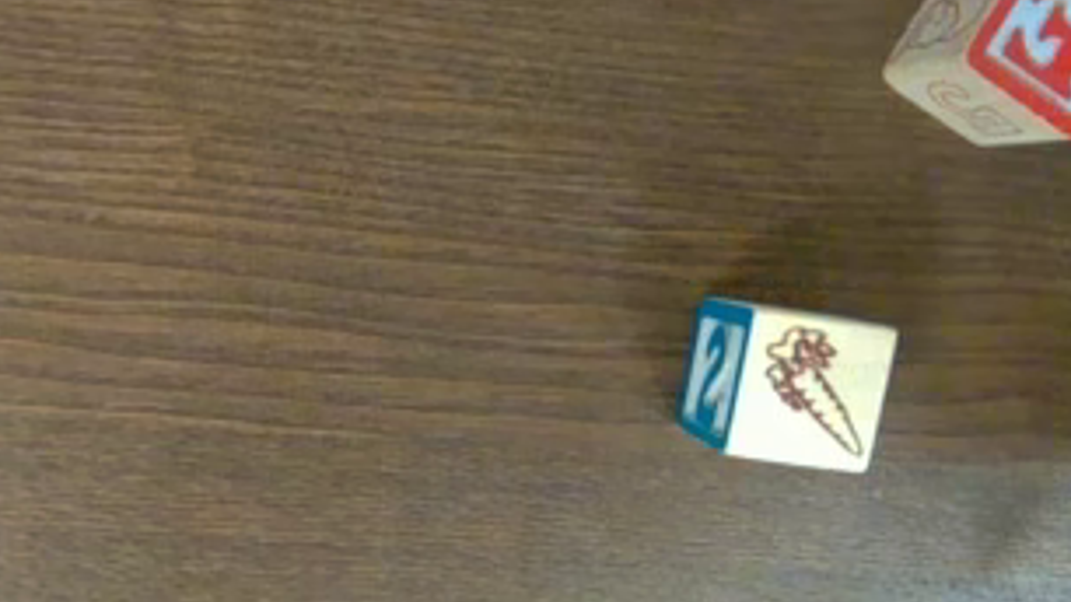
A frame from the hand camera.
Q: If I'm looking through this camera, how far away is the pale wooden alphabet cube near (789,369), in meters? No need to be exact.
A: 0.22 m
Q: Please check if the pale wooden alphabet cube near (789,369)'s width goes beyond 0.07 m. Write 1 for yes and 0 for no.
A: 0
